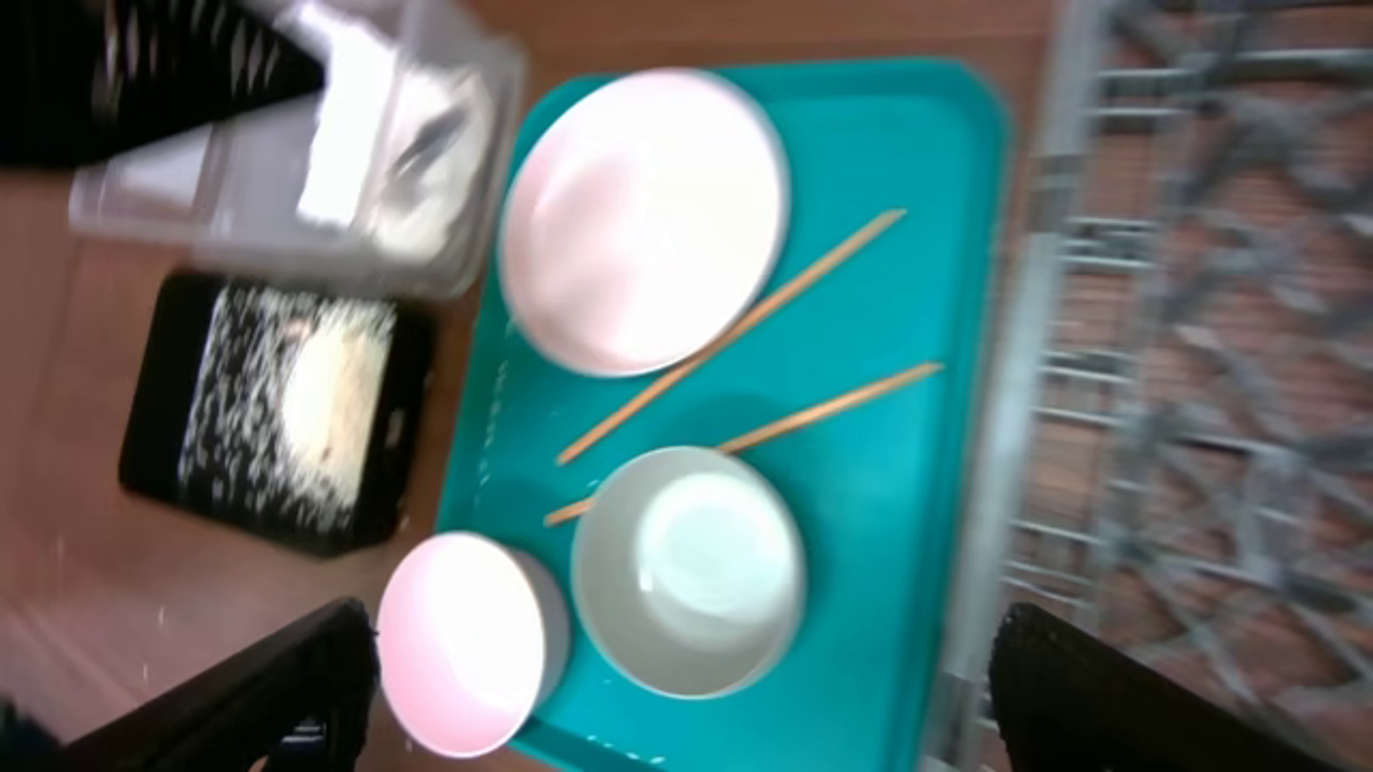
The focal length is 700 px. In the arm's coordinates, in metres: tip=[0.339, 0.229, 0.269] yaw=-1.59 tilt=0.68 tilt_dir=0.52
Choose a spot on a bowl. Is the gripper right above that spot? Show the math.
Bowl: pixel (689, 560)
Going straight down, the gripper lands at: (894, 528)
Error right in the picture ~ -0.108 m
Error up in the picture ~ -0.020 m
Picture right, in the arm's axes = (cos(yaw), sin(yaw)) = (cos(-1.59), sin(-1.59)) = (-0.019, -1.000)
Picture up, in the arm's axes = (-sin(yaw), cos(yaw)) = (1.000, -0.019)
Move = error right * picture right + error up * picture up = -0.108 * (-0.019, -1.000) + (-0.020) * (1.000, -0.019) = (-0.018, 0.108) m
New position = tip + move = (0.339, 0.229) + (-0.018, 0.108) = (0.321, 0.337) m
Distance to move = sqrt((-0.018)**2 + 0.108**2) = 0.109 m
Lined up (within 0.02 m)? 0.109 >= 0.02, so no
